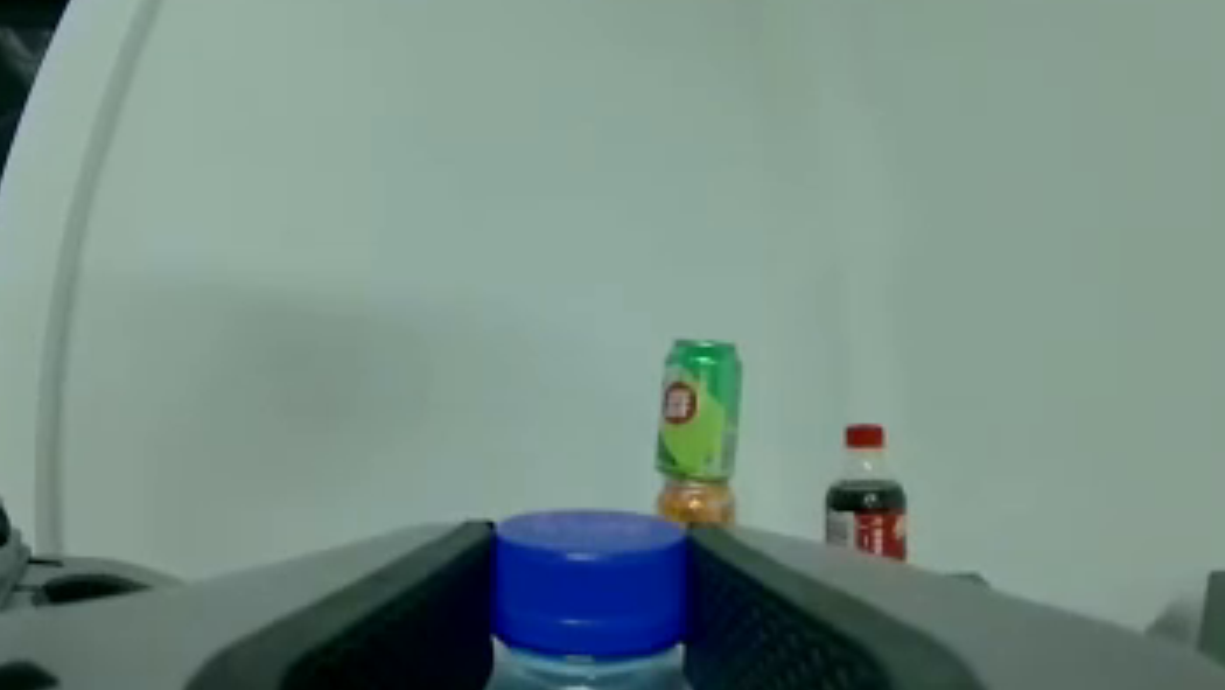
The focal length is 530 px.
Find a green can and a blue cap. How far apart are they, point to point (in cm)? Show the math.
Green can: at (701, 404), depth ≈ 39.9 cm
Blue cap: at (582, 586), depth ≈ 9.4 cm
Difference in the image plane ≈ 9.4 cm
Depth difference = 39.9 − 9.4 = 30.5 cm
Distance = √(difference in the image plane² + depth difference²) = √(9.4² + 30.5²) = 31.9 cm
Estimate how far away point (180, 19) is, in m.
0.504
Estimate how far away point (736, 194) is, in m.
0.829
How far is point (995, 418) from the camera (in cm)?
54.2
